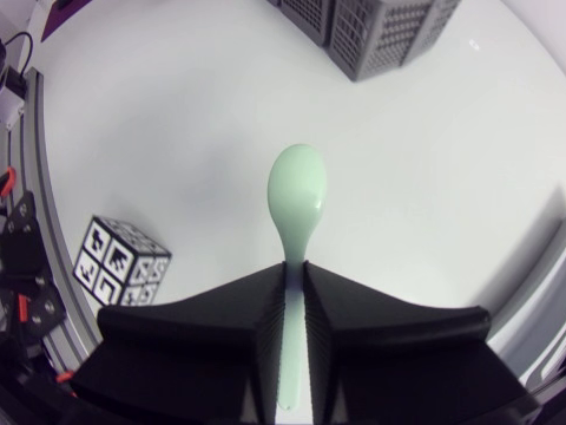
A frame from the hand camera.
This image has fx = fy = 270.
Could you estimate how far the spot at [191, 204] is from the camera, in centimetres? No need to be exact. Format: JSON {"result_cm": 24}
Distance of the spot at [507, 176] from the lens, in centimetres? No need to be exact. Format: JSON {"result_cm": 23}
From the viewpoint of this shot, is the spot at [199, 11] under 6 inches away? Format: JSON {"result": false}
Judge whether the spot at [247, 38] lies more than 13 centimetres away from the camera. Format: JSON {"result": true}
